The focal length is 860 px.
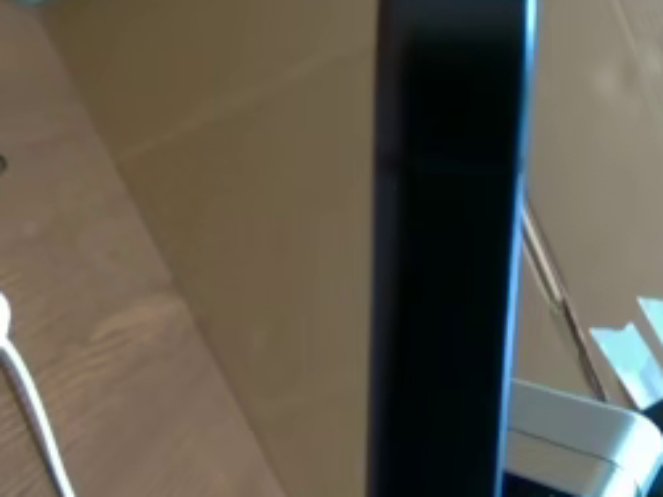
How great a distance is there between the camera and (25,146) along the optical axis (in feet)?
2.991

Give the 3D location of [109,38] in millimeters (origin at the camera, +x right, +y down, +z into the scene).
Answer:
(-268, -254, 1067)

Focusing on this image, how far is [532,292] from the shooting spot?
41.28 inches

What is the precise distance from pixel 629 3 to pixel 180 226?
60.0 cm

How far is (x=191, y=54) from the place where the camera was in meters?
1.055

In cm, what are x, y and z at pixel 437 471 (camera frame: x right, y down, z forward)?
(0.8, 1.6, 6.0)

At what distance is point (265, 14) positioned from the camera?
1031 mm

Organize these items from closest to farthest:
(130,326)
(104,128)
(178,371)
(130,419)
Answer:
(130,419), (130,326), (178,371), (104,128)

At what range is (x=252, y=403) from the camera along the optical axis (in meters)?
1.135

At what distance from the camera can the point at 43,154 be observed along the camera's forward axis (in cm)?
94.4

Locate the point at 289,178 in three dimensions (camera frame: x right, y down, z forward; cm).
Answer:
(-5.0, -8.5, 106.7)

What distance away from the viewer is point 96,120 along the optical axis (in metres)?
1.089

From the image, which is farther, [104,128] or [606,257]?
[104,128]

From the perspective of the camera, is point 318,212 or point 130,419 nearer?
point 130,419

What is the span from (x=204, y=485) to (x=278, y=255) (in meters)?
0.296

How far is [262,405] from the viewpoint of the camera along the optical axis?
113.4 centimetres

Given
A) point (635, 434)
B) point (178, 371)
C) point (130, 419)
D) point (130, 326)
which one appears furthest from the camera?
point (178, 371)

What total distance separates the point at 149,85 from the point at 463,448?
1.059 meters

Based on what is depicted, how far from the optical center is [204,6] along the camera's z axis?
3.413 feet

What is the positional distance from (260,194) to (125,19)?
0.263 metres

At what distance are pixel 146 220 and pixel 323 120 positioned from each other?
0.261 m

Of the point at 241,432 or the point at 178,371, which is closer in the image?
the point at 178,371

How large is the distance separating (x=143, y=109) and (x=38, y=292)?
13.10 inches
